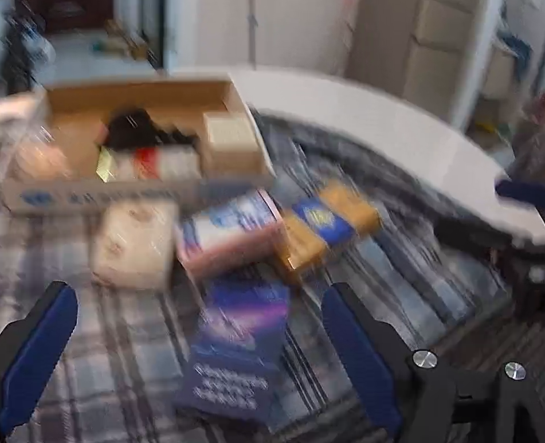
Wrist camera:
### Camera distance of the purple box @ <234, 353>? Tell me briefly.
Roughly 7.4 in.

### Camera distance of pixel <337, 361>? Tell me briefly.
Roughly 8.5 in.

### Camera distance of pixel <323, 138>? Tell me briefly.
Roughly 15.0 in.

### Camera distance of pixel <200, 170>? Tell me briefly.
Roughly 12.2 in.

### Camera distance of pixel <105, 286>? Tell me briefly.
Roughly 8.8 in.

